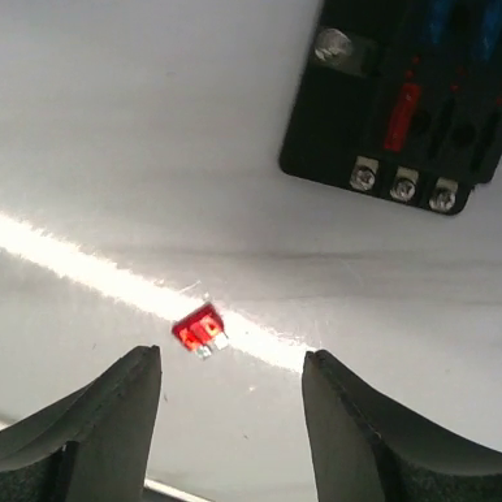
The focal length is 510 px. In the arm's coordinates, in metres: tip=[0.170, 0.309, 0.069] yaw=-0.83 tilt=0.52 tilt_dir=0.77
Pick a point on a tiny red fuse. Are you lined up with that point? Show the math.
Tiny red fuse: at (200, 332)
Spot straight below the gripper: (228, 292)
Gap right in the picture ~ -0.011 m
Gap up in the picture ~ -0.017 m
Picture right, in the arm's axes = (cos(yaw), sin(yaw)) = (cos(-0.83), sin(-0.83)) = (0.675, -0.738)
Picture up, in the arm's axes = (-sin(yaw), cos(yaw)) = (0.738, 0.675)
Move = gap right * picture right + gap up * picture up = -0.011 * (0.675, -0.738) + (-0.017) * (0.738, 0.675) = (-0.020, -0.003) m
Target = tip + move = (0.170, 0.309) + (-0.020, -0.003) = (0.150, 0.306) m
Length of the move = sqrt((-0.020)**2 + (-0.003)**2) = 0.02022 m
Lined up (within 0.02 m)? 0.02022 >= 0.02, so no
